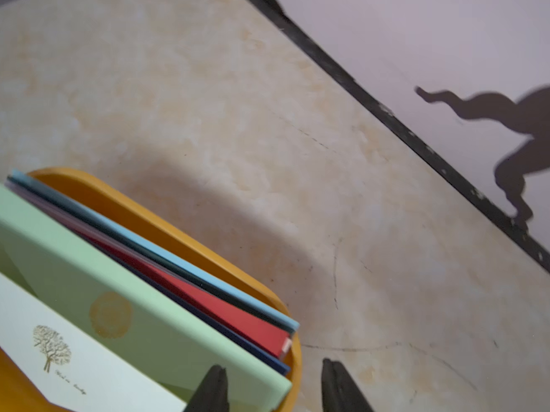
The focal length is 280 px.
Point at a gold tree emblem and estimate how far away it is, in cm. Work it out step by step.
Pixel: (55, 349)
Edges: (43, 325), (58, 364)
Span in pixels = √((58 - 43)² + (364 - 325)²) = 42 px
True span ≈ 2.1 cm
Depth = focal length · true span / span in pixels = 280 · 2.1 / 42 = 14.0 cm
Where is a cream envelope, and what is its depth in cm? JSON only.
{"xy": [80, 375], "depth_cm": 14.6}
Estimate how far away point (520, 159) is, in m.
0.294
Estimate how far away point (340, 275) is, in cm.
26.8
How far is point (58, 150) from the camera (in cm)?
28.3
